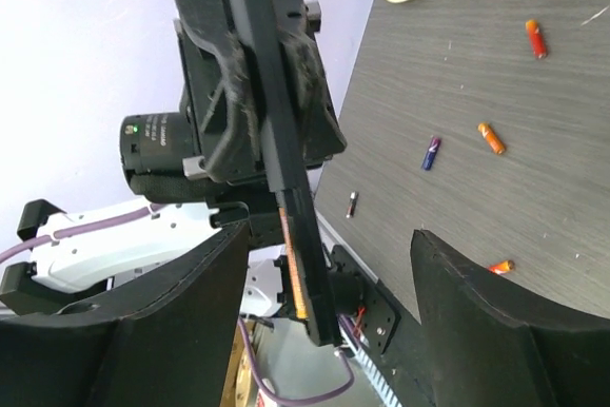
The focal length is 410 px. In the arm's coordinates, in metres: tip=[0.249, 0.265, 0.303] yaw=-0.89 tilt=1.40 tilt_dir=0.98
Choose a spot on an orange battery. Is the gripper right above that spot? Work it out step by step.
Orange battery: pixel (497, 146)
Where the gripper would land: (328, 231)
Gap right in the image ≈ -0.127 m (as if seen from straight overhead; perspective puts the point's pixel right of the landing spot)
Gap up in the image ≈ 0.152 m
Image right, in the arm's axes = (cos(yaw), sin(yaw)) = (cos(-0.89), sin(-0.89)) = (0.629, -0.777)
Image up, in the arm's axes = (-sin(yaw), cos(yaw)) = (0.777, 0.629)
Move = gap right · image right + gap up · image up = -0.127 · (0.629, -0.777) + 0.152 · (0.777, 0.629) = (0.038, 0.194) m
Goal = tip + move = (0.249, 0.265) + (0.038, 0.194) = (0.287, 0.459) m
Distance to move = √(0.038² + 0.194²) = 0.198 m
Lined up (within 0.02 m)? 0.198 ≥ 0.02, so no
